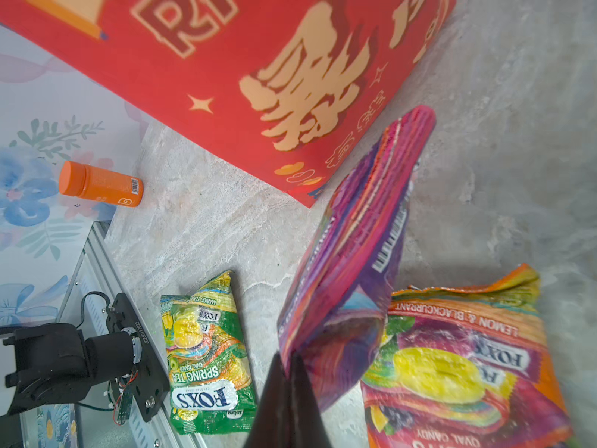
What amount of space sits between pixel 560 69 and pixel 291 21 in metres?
0.21

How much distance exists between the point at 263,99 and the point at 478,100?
0.613ft

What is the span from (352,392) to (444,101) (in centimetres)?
24.7

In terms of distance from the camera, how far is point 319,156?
172 mm

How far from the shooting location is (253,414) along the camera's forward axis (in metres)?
0.27

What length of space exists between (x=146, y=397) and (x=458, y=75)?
52.2 centimetres

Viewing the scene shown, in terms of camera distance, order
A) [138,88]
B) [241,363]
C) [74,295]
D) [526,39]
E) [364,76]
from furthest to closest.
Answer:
[74,295] > [241,363] > [526,39] > [364,76] > [138,88]

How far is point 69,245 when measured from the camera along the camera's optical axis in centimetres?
54.1

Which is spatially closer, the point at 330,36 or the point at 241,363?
the point at 330,36

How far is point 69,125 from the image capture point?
0.44 meters

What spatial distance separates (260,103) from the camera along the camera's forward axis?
10.8 centimetres

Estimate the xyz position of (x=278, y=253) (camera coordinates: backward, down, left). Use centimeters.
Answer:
(-28.2, 3.1, 2.4)

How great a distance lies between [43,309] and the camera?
0.57 m

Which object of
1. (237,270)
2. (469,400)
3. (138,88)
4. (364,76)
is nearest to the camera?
(138,88)

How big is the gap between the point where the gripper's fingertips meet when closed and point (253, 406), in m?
0.23

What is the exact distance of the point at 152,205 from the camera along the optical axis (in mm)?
430

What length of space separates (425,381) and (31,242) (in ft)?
2.31

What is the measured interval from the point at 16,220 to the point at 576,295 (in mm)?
767

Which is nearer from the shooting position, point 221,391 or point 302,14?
point 302,14

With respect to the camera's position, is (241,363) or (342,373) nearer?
(342,373)

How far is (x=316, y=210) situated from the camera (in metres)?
0.26

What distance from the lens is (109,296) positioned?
471mm

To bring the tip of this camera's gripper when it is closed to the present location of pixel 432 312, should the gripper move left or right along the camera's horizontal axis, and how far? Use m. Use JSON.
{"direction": "right", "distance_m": 0.096}

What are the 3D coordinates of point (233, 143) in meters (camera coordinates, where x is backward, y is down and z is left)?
(-0.127, -0.039, 0.034)

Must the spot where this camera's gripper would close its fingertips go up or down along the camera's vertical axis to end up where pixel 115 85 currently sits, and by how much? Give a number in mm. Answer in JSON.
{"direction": "up", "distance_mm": 95}

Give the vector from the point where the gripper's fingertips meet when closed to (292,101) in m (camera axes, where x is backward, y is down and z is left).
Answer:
(-0.022, -0.104, -0.002)

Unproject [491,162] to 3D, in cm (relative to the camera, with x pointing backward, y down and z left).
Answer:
(-19.3, -4.3, -14.4)
